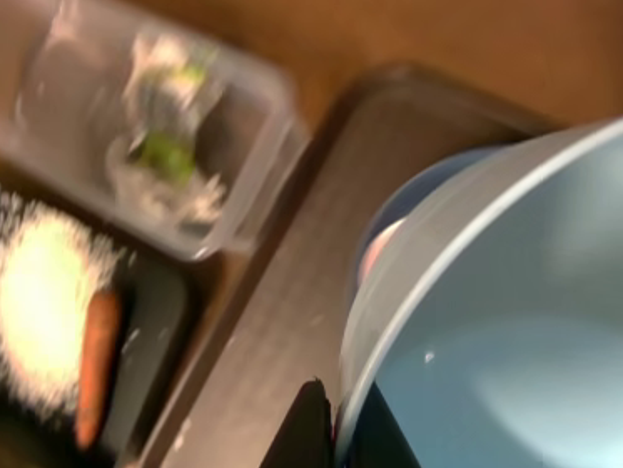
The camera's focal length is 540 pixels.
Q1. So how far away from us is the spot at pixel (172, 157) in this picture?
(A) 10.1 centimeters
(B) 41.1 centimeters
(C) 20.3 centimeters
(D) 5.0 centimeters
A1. (B)

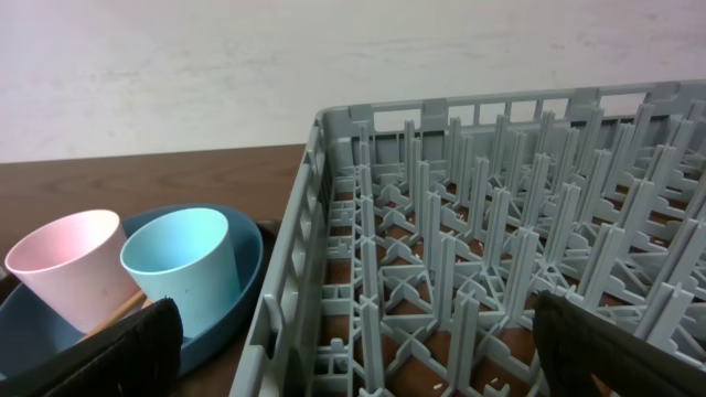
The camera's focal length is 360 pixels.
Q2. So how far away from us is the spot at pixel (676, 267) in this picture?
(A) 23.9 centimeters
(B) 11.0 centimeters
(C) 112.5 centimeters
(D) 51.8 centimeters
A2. (A)

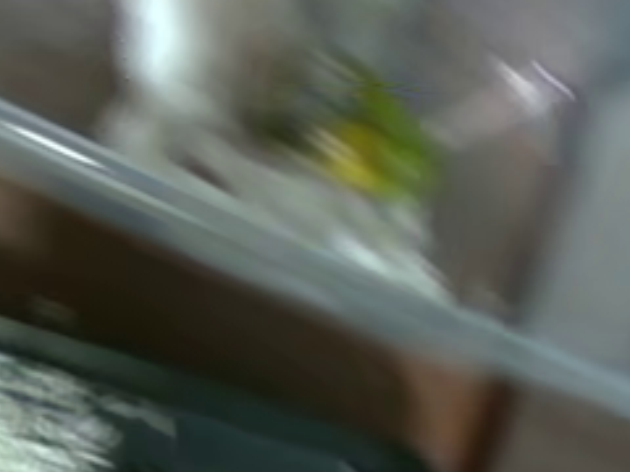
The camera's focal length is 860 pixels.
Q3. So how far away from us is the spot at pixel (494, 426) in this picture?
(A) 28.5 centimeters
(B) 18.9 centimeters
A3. (A)

